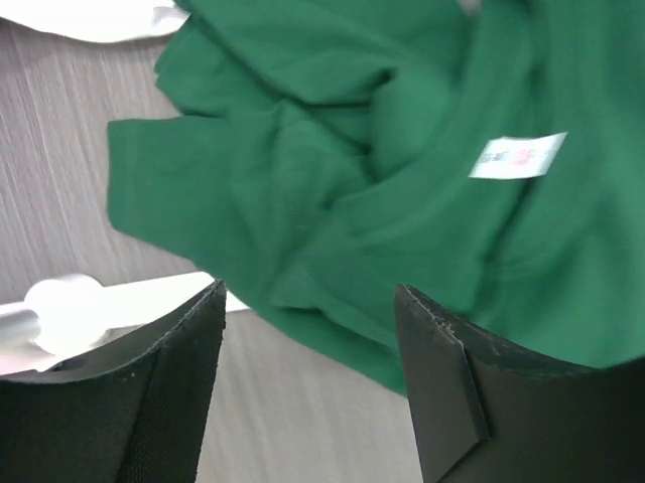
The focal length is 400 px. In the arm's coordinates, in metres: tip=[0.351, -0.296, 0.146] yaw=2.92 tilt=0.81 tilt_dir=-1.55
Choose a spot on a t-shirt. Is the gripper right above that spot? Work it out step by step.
T-shirt: pixel (309, 178)
Going straight down, the gripper lands at: (344, 267)
Offset right in the picture ~ -0.021 m
Offset up in the picture ~ 0.047 m
Picture right, in the arm's axes = (cos(yaw), sin(yaw)) = (cos(2.92), sin(2.92)) = (-0.976, 0.220)
Picture up, in the arm's axes = (-sin(yaw), cos(yaw)) = (-0.220, -0.976)
Move = offset right * picture right + offset up * picture up = -0.021 * (-0.976, 0.220) + 0.047 * (-0.220, -0.976) = (0.010, -0.050) m
Target = tip + move = (0.351, -0.296) + (0.010, -0.050) = (0.361, -0.346) m
Distance to move = sqrt(0.010**2 + (-0.050)**2) = 0.051 m
Lined up (within 0.02 m)? 0.051 >= 0.02, so no
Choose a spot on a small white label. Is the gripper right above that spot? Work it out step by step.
Small white label: pixel (509, 158)
Going straight down, the gripper lands at: (344, 267)
Offset right in the picture ~ 0.083 m
Offset up in the picture ~ 0.058 m
Picture right, in the arm's axes = (cos(yaw), sin(yaw)) = (cos(2.92), sin(2.92)) = (-0.976, 0.220)
Picture up, in the arm's axes = (-sin(yaw), cos(yaw)) = (-0.220, -0.976)
Move = offset right * picture right + offset up * picture up = 0.083 * (-0.976, 0.220) + 0.058 * (-0.220, -0.976) = (-0.094, -0.038) m
Target = tip + move = (0.351, -0.296) + (-0.094, -0.038) = (0.257, -0.334) m
Distance to move = sqrt((-0.094)**2 + (-0.038)**2) = 0.101 m
Lined up (within 0.02 m)? 0.101 >= 0.02, so no
